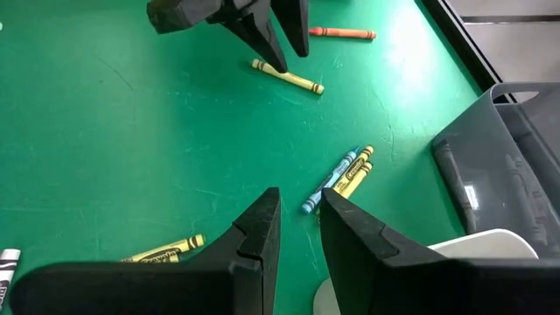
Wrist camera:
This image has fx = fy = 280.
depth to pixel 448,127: 28.8cm
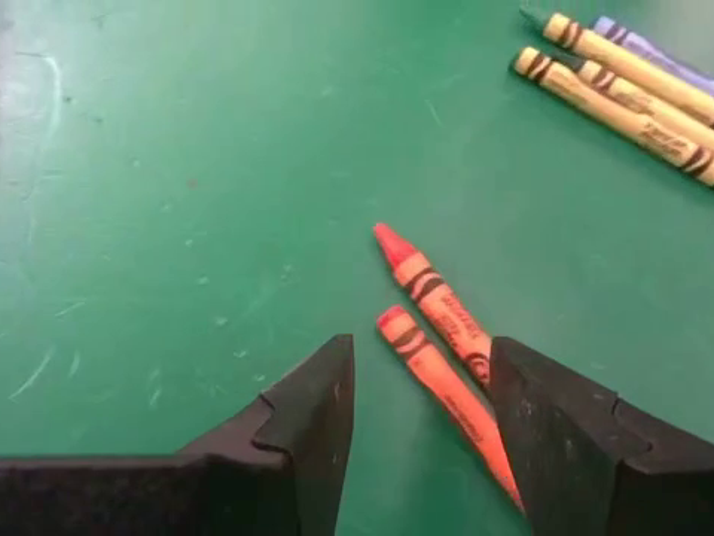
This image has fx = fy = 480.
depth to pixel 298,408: 7.0cm
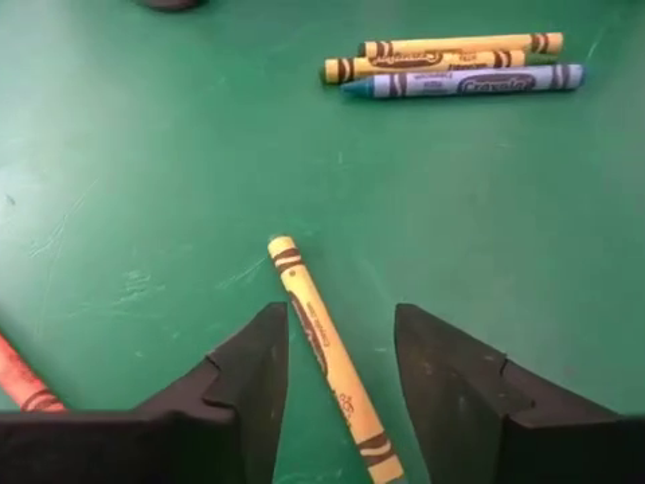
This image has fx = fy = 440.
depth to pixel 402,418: 12.5cm
